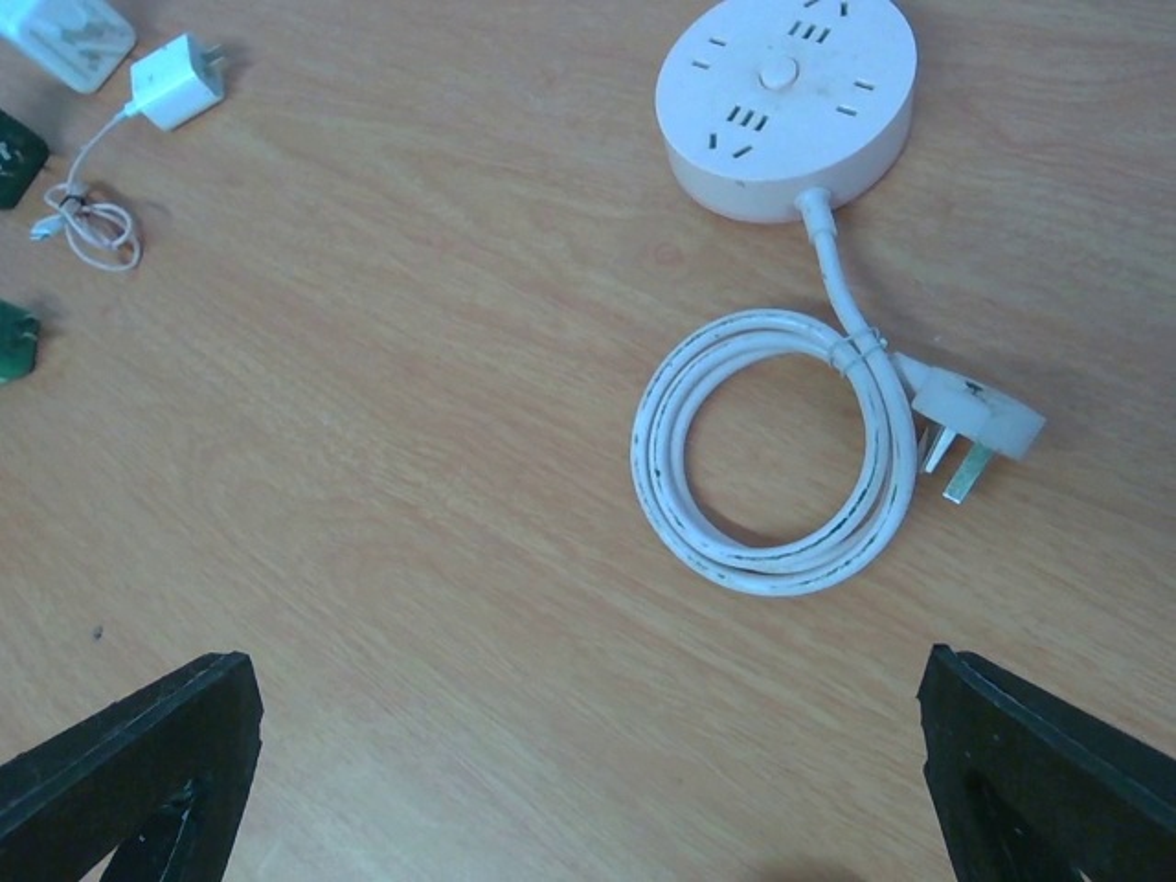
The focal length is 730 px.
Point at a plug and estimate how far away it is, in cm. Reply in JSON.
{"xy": [177, 83], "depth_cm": 41.8}
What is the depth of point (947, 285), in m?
0.266
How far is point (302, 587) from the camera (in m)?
0.310
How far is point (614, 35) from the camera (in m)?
0.357
